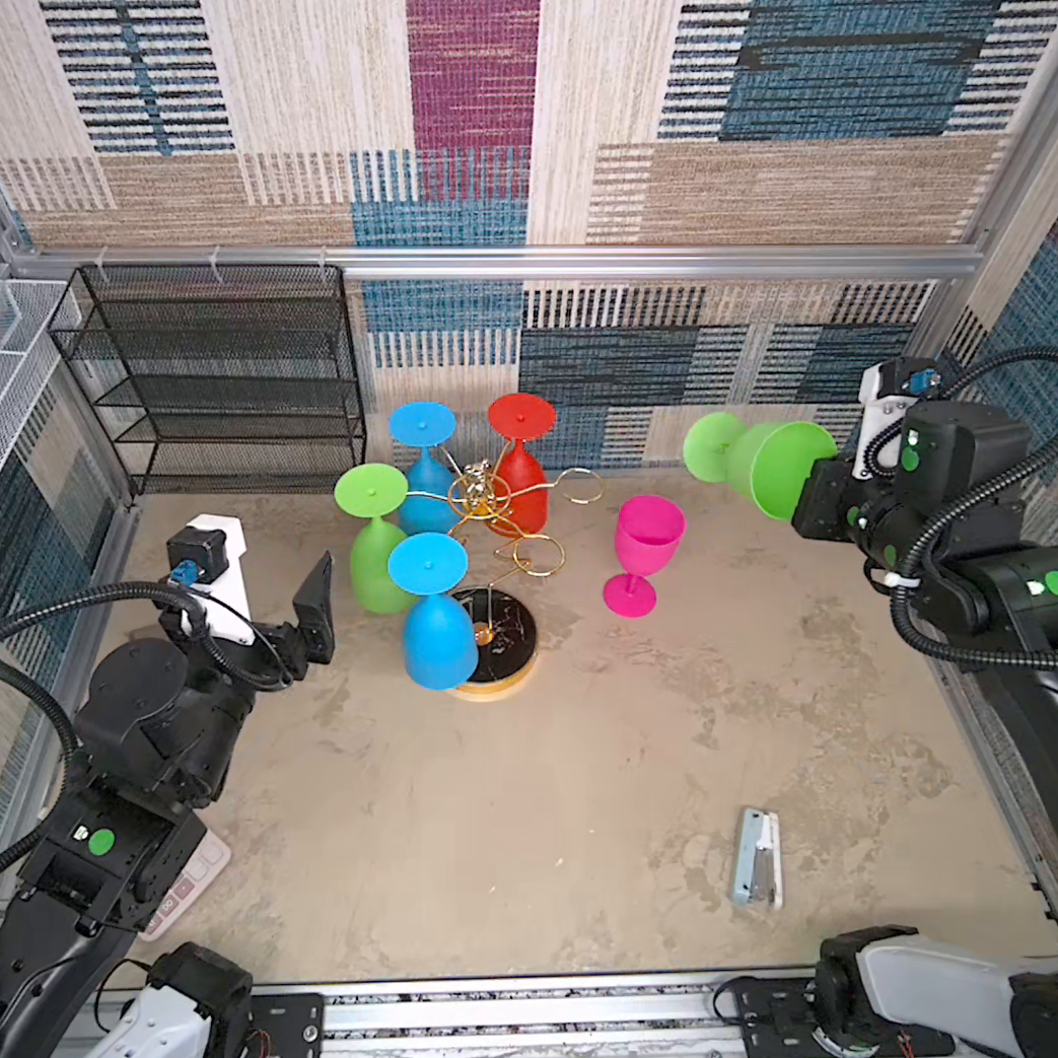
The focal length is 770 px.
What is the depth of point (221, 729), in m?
0.527
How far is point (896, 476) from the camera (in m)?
0.517
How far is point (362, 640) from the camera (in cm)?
105.0
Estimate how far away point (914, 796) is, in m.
0.895
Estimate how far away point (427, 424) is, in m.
0.861
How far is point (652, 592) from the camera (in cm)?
108.5
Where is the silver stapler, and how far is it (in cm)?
(759, 835), 84.9 cm
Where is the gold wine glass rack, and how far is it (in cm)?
(506, 633), 101.9 cm
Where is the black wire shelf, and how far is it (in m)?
(267, 360), 1.101 m
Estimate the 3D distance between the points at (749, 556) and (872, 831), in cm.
40.6
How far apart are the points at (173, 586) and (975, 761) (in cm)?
94.0
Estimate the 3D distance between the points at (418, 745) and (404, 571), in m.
0.309
